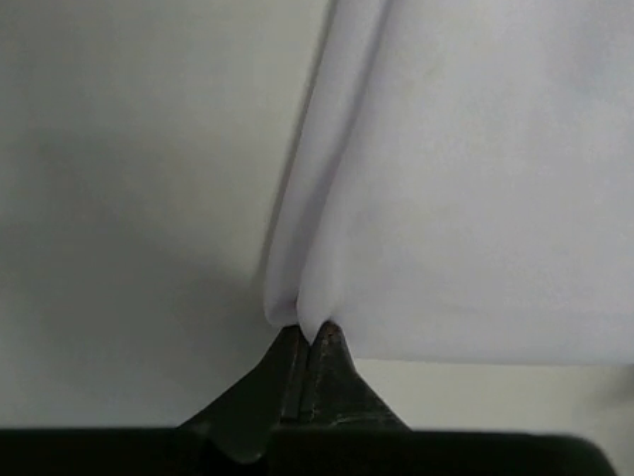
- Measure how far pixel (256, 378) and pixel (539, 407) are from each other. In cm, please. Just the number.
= 18.4
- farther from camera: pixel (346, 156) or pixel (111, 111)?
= pixel (346, 156)
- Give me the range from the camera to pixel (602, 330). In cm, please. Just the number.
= 19.2
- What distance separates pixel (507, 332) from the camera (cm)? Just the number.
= 17.8
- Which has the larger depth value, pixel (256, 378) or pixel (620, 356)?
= pixel (620, 356)
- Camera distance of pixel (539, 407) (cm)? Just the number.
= 24.0
